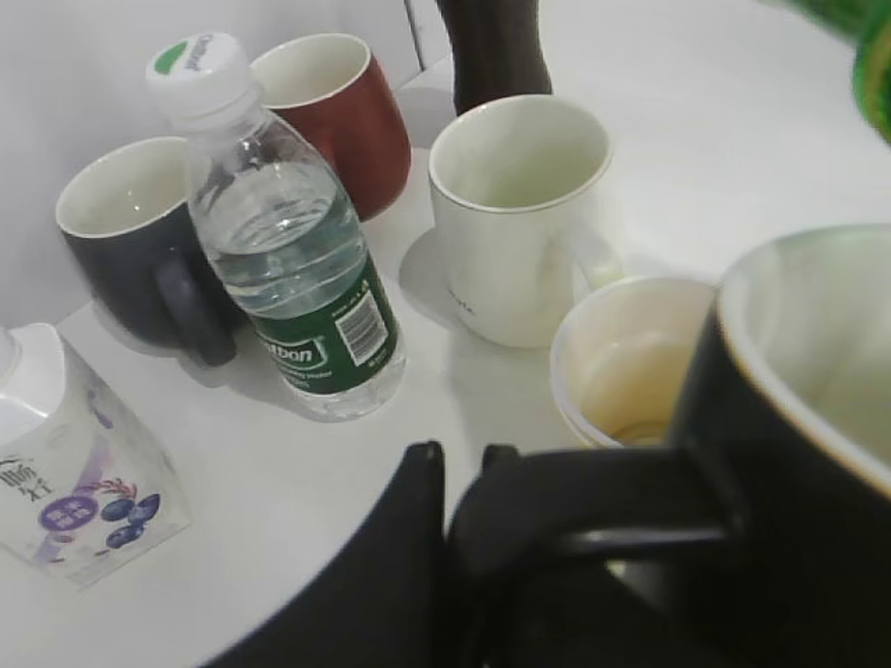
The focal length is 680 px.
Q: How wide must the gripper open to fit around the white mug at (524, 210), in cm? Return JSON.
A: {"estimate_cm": 7.3}
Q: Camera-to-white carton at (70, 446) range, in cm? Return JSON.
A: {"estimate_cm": 24.4}
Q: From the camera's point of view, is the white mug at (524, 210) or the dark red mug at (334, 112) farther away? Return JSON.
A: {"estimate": "dark red mug"}
